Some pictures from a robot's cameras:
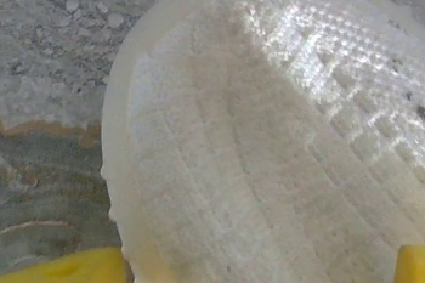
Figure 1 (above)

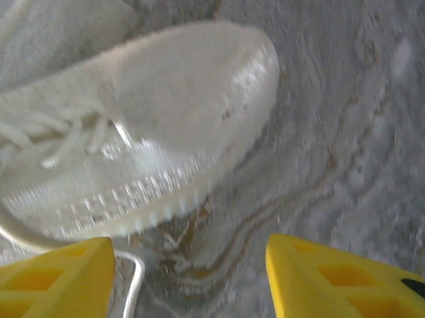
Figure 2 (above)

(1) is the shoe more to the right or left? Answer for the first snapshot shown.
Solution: Right.
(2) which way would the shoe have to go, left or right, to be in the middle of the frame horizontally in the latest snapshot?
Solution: Right.
